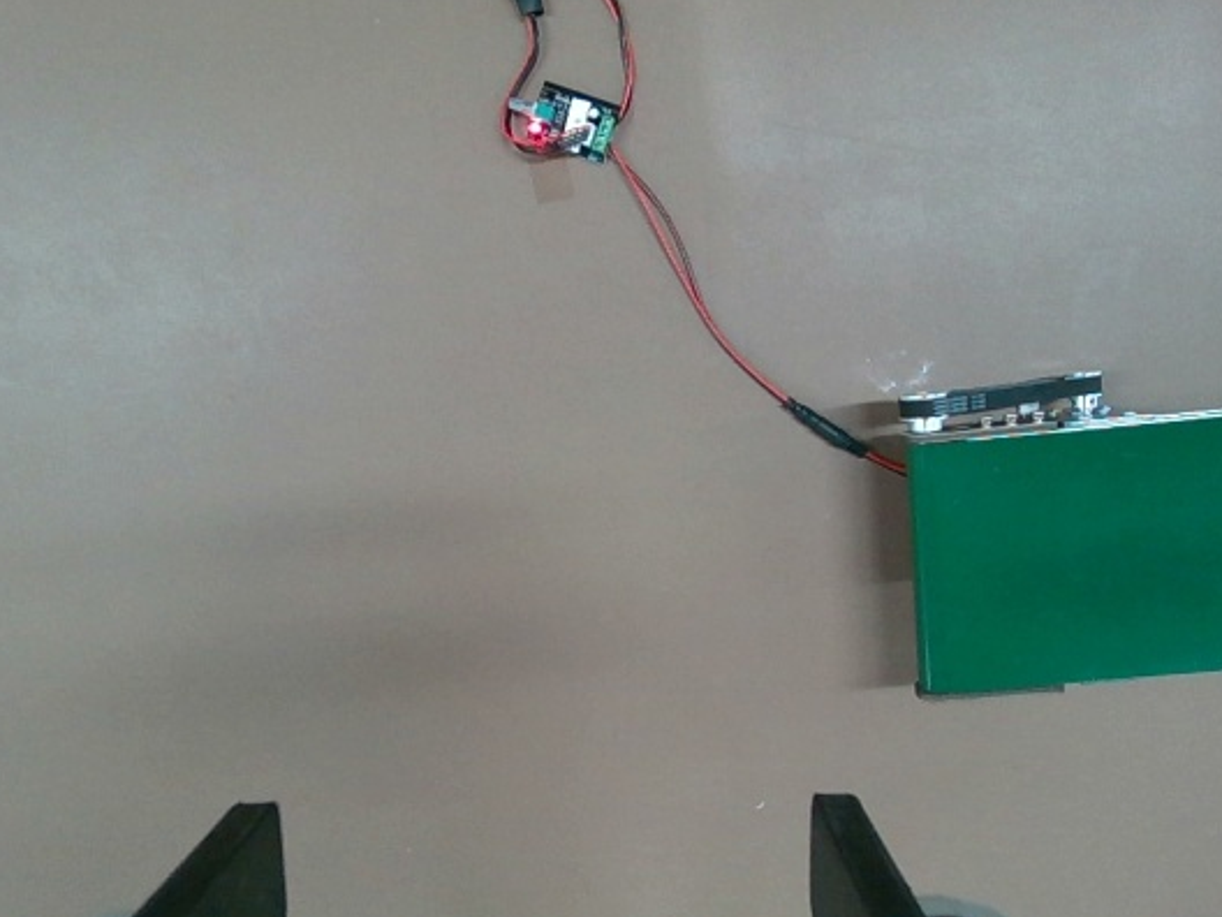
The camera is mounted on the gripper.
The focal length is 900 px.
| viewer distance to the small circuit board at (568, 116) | 53 centimetres |
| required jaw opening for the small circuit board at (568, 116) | 3 centimetres |
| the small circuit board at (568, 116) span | 5 centimetres |
